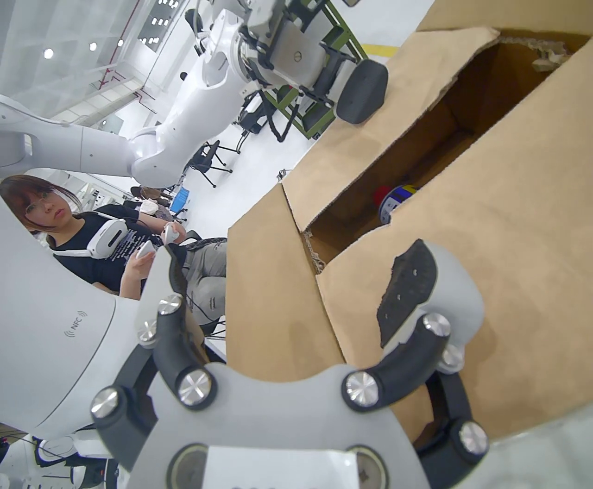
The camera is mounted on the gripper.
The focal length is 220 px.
At what distance from the camera does the spot at pixel [361, 76] appear?
Answer: 20.8 cm
How much further from the lens than the spot at pixel [428, 363] is the spot at pixel [469, 371]?
Answer: 2.6 cm
What's the distance between the spot at pixel [113, 76] and the spot at pixel [460, 324]?
Answer: 690.2 cm
What is the distance between the camera and the spot at pixel [191, 327]?
Answer: 8.5 cm
